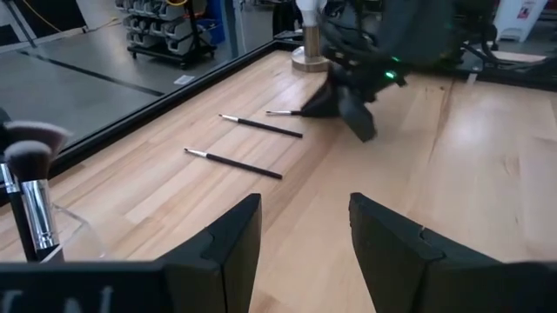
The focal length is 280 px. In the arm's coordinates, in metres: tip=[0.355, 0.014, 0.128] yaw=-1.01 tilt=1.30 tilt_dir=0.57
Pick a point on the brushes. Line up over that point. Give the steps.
Brushes: at (233, 163)
Where the gripper would land: below the picture
Gap right in the picture ≈ -0.070 m
Gap up in the picture ≈ 0.201 m
Picture right, in the arm's axes = (cos(yaw), sin(yaw)) = (cos(-1.01), sin(-1.01)) = (0.532, -0.847)
Picture up, in the arm's axes = (-sin(yaw), cos(yaw)) = (0.847, 0.532)
Move = gap right × picture right + gap up × picture up = -0.070 × (0.532, -0.847) + 0.201 × (0.847, 0.532) = (0.133, 0.166) m
New position = tip + move = (0.355, 0.014) + (0.133, 0.166) = (0.488, 0.180) m
Distance to move = √(0.133² + 0.166²) = 0.213 m
Lined up before moving (within 0.02 m)? 0.213 ≥ 0.02, so no
